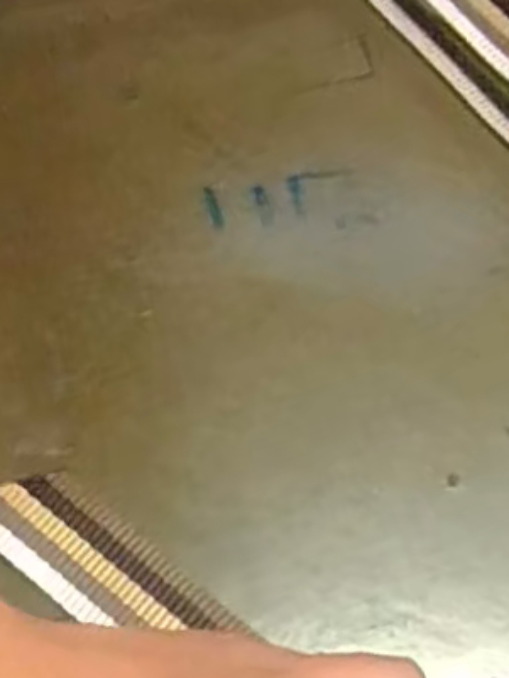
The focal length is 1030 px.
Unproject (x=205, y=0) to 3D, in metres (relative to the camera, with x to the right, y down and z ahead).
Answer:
(-0.019, -0.129, 0.406)

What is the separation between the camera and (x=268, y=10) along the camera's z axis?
0.403m

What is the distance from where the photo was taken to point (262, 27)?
1.310 ft

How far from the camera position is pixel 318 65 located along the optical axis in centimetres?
39.3

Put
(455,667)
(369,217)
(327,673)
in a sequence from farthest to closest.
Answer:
1. (369,217)
2. (455,667)
3. (327,673)

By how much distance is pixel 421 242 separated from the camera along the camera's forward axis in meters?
0.360

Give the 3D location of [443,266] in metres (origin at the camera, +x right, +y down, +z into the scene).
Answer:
(0.065, -0.025, 0.356)

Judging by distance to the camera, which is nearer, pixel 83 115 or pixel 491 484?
pixel 491 484

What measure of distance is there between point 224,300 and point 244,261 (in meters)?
0.018

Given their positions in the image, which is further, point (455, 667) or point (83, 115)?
point (83, 115)

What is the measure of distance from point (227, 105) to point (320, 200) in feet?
0.170

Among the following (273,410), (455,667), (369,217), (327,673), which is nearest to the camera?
(327,673)

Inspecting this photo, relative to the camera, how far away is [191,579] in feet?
1.000

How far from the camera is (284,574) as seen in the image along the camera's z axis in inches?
12.07

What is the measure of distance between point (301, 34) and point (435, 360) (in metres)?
0.141

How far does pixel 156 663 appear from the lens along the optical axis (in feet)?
0.801

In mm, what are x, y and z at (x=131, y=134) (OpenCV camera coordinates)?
(-45, -73, 377)

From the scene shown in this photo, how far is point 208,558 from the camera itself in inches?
12.11

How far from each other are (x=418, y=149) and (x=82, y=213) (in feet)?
0.401

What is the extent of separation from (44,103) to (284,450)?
160 millimetres

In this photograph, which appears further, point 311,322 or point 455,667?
point 311,322

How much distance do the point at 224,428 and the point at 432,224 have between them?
105mm

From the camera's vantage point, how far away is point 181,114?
1.249 ft
